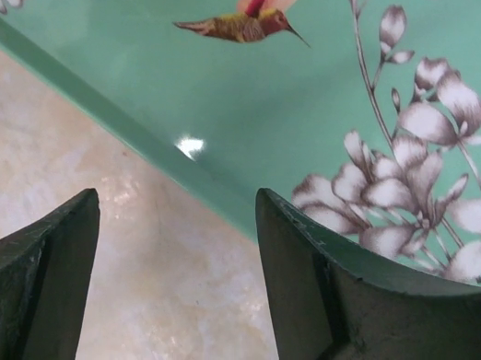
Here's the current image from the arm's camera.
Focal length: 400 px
Estimate how far the green floral tray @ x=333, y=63 sits to the left or right of the gripper tips.
=> 0.079 meters to the right
Tell me how much farther the gripper must advance to line up with the green floral tray.
=> about 0.082 meters
